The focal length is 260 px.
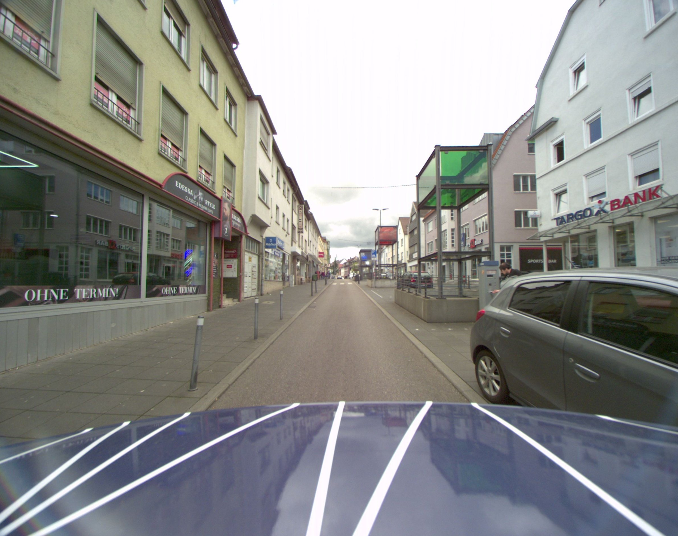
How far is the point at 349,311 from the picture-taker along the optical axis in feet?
34.5

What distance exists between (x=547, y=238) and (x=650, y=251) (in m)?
4.78

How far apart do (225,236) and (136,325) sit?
4.31 metres

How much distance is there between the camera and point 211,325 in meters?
7.47

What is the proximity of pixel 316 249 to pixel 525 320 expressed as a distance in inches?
1768

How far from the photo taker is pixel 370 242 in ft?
180

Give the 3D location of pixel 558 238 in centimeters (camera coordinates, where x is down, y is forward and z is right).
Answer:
(-170, 1468, 1263)

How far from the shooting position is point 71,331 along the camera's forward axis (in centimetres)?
448

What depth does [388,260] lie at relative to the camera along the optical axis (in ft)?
232

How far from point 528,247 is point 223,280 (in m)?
22.8

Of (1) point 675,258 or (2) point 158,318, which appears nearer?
(2) point 158,318

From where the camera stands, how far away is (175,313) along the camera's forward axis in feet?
23.8

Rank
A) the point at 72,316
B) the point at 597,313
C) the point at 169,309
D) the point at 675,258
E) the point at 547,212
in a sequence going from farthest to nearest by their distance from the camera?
the point at 547,212 > the point at 675,258 > the point at 169,309 > the point at 72,316 > the point at 597,313

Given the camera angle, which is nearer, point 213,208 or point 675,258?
point 213,208

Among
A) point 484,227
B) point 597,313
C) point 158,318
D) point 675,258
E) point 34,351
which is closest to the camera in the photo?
point 597,313

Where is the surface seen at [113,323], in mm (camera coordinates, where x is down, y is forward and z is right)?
(1126, 5263, -4572)

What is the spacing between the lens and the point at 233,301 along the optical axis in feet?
37.3

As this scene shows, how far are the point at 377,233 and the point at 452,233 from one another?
9882mm

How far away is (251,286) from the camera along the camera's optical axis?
532 inches

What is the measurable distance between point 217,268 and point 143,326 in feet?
12.8

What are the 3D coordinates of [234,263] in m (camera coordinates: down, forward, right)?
(-0.20, 11.47, -4.60)

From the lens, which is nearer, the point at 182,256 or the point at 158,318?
the point at 158,318

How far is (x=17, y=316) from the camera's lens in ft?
12.4
